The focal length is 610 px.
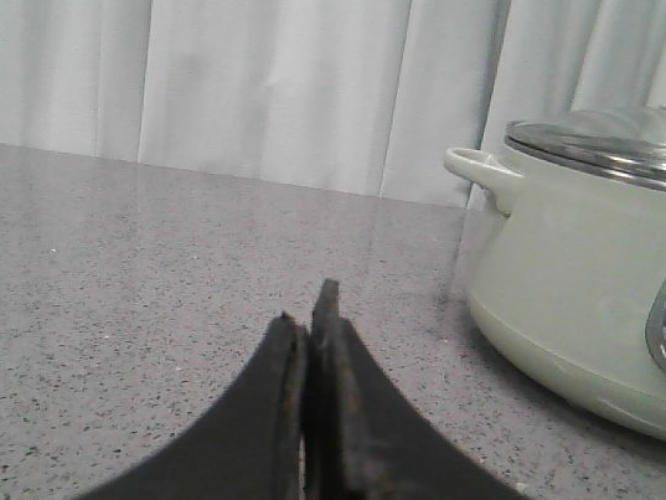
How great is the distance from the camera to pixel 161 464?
0.219 feet

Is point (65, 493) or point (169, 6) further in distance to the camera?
point (169, 6)

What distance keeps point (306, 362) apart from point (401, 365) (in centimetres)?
25.5

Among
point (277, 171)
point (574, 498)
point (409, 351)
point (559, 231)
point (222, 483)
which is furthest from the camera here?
point (277, 171)

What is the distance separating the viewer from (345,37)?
28.78 inches

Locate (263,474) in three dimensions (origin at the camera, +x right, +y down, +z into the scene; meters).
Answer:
(-0.007, 0.024, 0.065)

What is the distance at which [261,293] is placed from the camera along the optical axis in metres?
0.439

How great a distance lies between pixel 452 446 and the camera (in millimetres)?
76

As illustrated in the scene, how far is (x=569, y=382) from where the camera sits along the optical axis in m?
0.322

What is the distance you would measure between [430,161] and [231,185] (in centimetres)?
25.6

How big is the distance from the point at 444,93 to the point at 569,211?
46.9 centimetres

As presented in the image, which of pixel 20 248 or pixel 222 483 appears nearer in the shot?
pixel 222 483

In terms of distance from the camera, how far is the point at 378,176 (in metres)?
0.791

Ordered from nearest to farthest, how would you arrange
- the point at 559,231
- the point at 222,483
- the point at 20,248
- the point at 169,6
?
the point at 222,483 → the point at 559,231 → the point at 20,248 → the point at 169,6

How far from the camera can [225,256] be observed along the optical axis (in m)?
0.502

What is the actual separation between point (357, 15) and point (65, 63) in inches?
14.42

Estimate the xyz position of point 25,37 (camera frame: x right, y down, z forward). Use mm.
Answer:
(-377, -260, 731)

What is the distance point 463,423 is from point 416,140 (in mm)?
511

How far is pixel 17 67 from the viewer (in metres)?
0.744

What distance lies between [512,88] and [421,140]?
0.125m

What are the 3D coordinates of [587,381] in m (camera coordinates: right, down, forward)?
(0.127, 0.066, 0.314)

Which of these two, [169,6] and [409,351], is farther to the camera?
[169,6]

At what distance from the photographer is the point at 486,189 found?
0.356 meters
